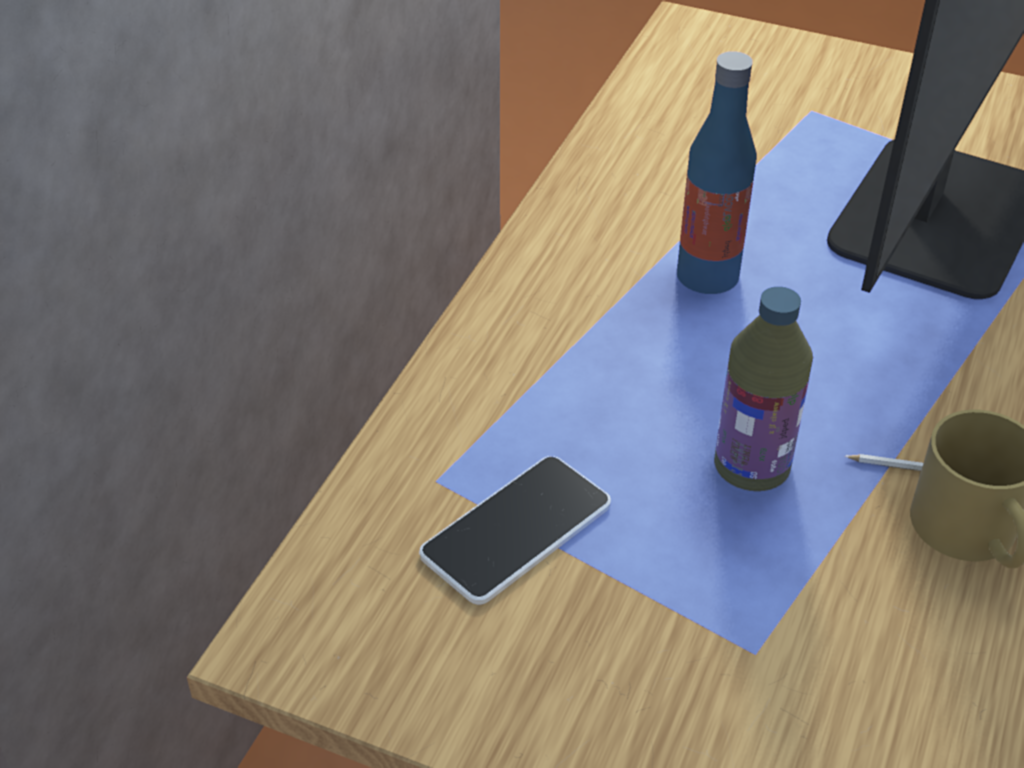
Estimate the camera's range to pixel (725, 100).
A: 196.8 cm
B: 122.4 cm
C: 76.1 cm
D: 316.5 cm
B

Please report the distance between the lens and the bottle at (719, 184).
A: 38.4 cm
B: 229.4 cm
C: 126.5 cm
D: 69.7 cm
C

From this vantage point, how far off is the mug at (966, 504)?
A: 276.8 cm
B: 173.0 cm
C: 108.1 cm
C

Which sits in front relative to the camera, the phone at (514, 529) or pixel (458, 299)?
A: the phone at (514, 529)
B: pixel (458, 299)
A

what's the real distance pixel (458, 299) to the bottle at (719, 184)
A: 26.3 cm
B: 6.5 cm
C: 3.2 cm
D: 13.1 cm
A

Is pixel (1004, 487) in excess of 40 cm from the lens?
A: No
B: Yes
B

